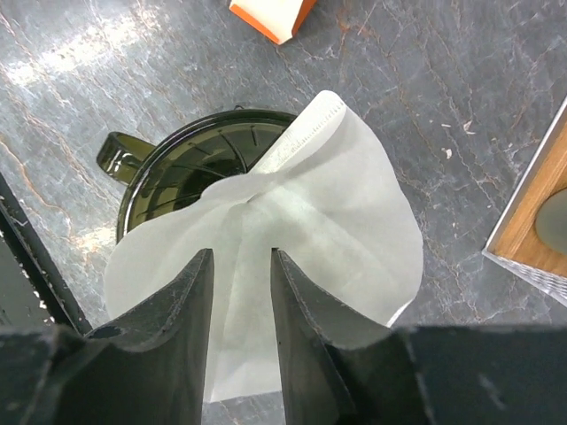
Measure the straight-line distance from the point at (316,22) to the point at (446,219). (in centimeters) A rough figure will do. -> approx. 20 cm
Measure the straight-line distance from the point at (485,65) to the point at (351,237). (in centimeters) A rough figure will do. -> approx. 26 cm
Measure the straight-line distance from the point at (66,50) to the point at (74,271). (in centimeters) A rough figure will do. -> approx. 18 cm
